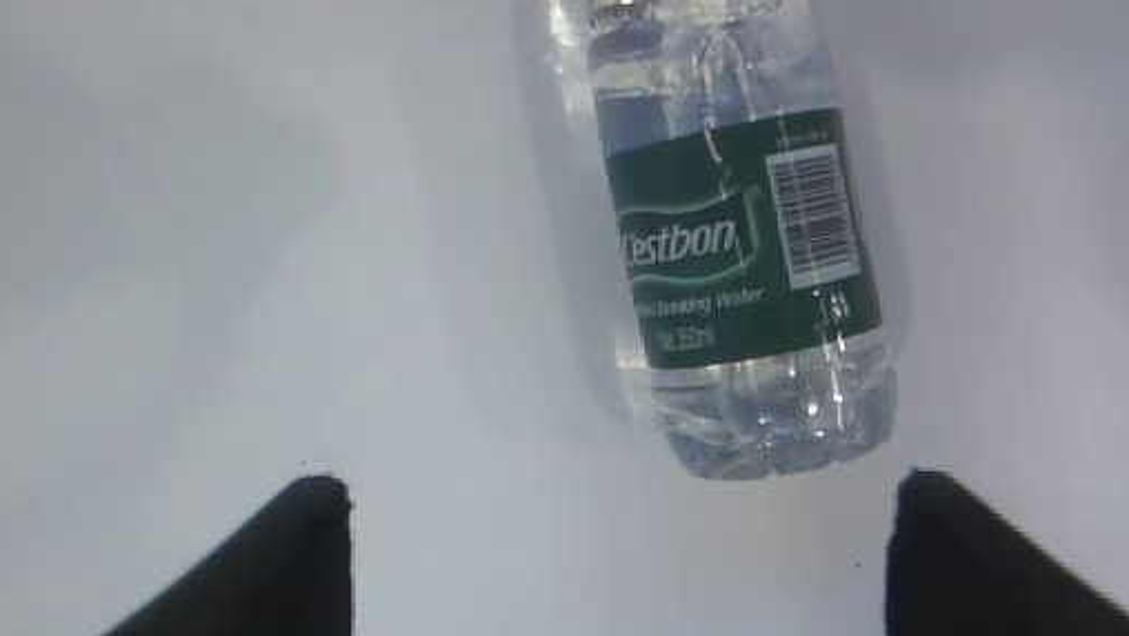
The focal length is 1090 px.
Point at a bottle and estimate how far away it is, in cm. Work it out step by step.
Position in the image: (710, 56)
Endpoints: (601, 139), (836, 91)
Size in the image = sqrt((836 - 601)^2 + (139 - 91)^2) = 240 px
Real size: about 5.9 cm
Distance = focal length * real size / size in the image = 1090 * 5.9 / 240 = 26.8 cm
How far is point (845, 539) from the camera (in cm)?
31.5
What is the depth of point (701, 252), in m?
0.26
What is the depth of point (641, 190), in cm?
26.8
